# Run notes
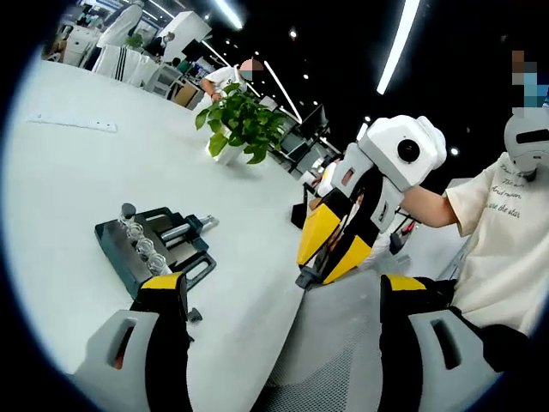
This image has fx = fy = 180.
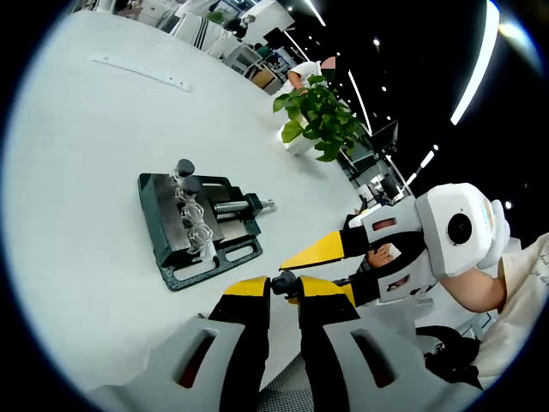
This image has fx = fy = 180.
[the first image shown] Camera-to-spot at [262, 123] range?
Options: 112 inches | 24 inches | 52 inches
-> 24 inches
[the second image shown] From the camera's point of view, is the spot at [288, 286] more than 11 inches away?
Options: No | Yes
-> No
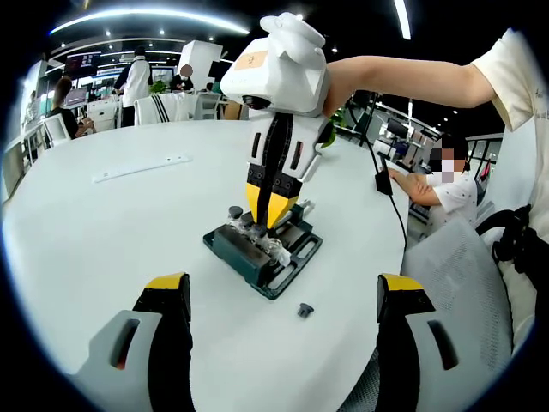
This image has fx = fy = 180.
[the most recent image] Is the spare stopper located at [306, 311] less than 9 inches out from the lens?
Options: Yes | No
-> Yes
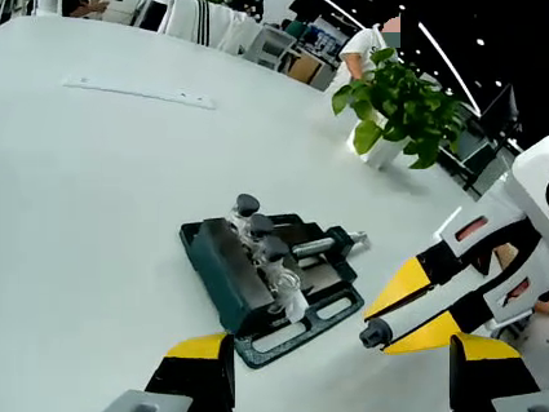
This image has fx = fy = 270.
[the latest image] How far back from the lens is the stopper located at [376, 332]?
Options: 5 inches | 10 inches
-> 5 inches
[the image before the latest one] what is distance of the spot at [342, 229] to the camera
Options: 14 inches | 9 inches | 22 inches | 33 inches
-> 14 inches
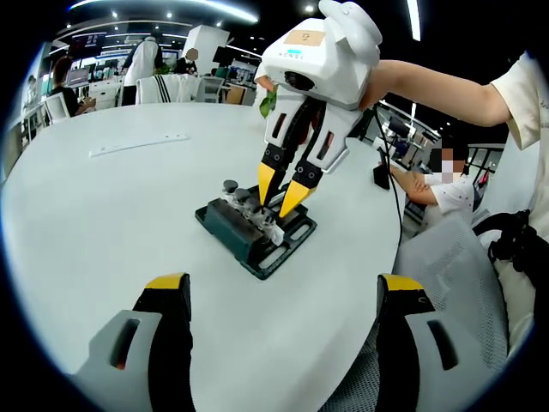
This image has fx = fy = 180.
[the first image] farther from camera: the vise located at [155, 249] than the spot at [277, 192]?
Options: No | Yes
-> No
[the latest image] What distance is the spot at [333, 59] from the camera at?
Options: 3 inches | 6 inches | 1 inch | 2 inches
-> 3 inches
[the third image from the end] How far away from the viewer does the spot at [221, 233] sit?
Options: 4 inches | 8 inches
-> 8 inches
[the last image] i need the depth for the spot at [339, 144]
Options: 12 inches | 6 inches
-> 6 inches
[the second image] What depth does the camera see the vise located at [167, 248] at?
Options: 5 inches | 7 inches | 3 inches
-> 5 inches
